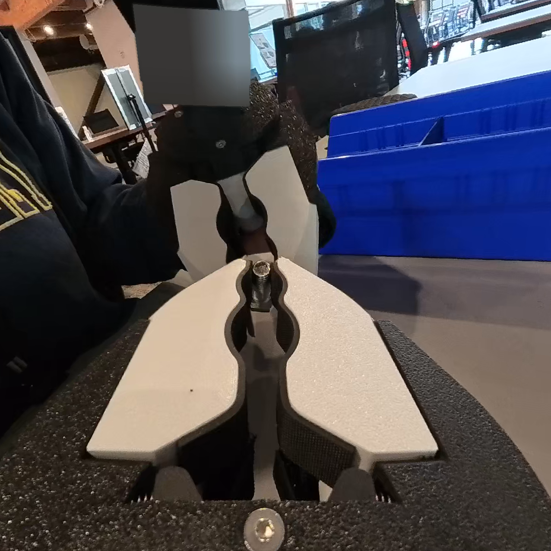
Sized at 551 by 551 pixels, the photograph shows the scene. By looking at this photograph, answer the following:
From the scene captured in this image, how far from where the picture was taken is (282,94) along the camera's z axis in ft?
4.713

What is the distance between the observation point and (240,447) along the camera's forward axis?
0.243 ft

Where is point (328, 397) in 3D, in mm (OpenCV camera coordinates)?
(11, 25, 72)

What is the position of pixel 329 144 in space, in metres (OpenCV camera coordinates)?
(0.077, -0.184, 0.503)

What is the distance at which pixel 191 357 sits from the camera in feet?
0.265

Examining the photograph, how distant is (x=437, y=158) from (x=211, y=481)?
26.0 cm

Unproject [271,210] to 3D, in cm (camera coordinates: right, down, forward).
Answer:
(-0.2, -3.1, 16.9)

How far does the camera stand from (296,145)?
0.185 m

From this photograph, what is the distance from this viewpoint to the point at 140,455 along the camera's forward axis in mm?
60

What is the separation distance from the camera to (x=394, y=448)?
0.062m

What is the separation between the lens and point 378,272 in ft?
1.052

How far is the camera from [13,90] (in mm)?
301

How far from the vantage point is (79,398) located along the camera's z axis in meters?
0.070

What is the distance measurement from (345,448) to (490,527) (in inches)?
0.91
